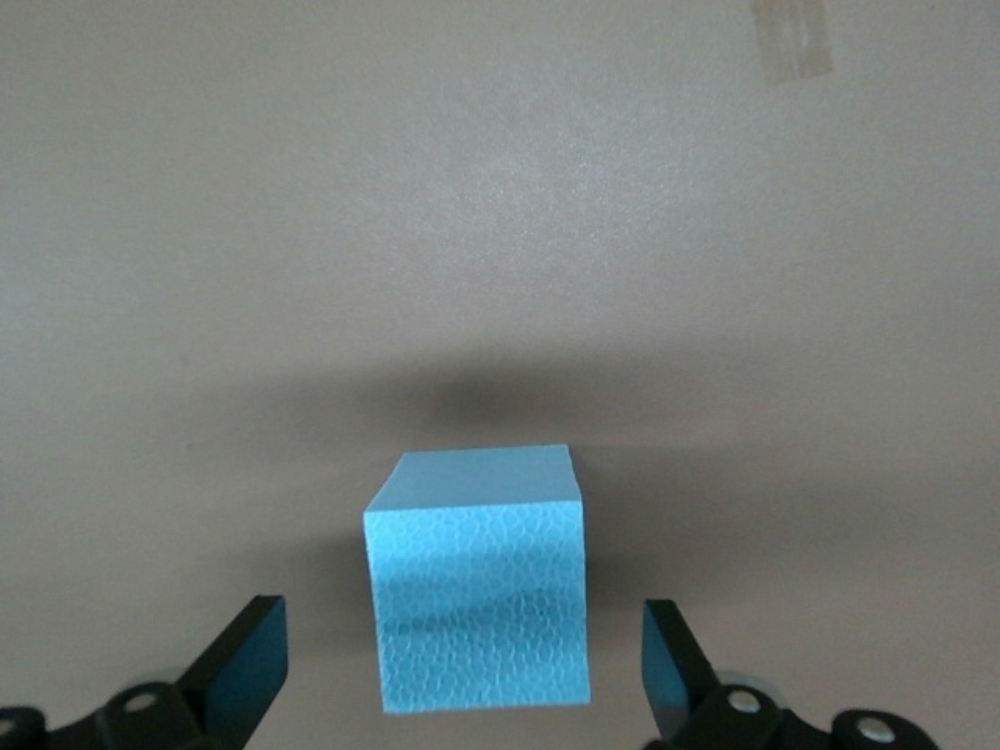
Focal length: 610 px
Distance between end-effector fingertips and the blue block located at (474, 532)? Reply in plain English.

Distance from the claw tips to the blue block located at (474, 532) is estimated at 28 millimeters.

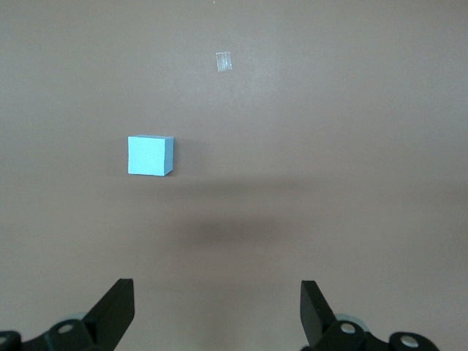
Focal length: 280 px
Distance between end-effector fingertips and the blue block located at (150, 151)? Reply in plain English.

Distance from the claw tips to the blue block located at (150, 151) is estimated at 335 millimeters.

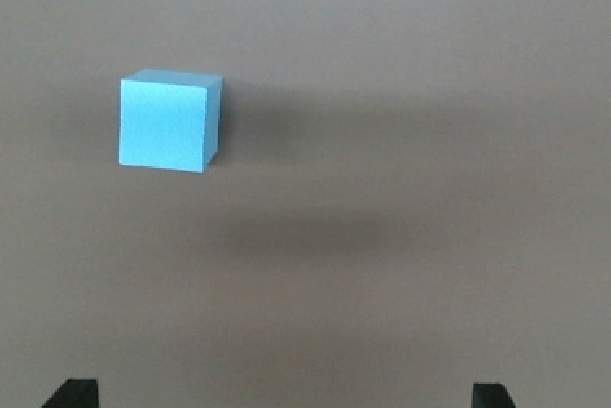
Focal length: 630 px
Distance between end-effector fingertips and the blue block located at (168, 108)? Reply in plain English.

Distance from the claw tips to the blue block located at (168, 108) is estimated at 303 millimeters.

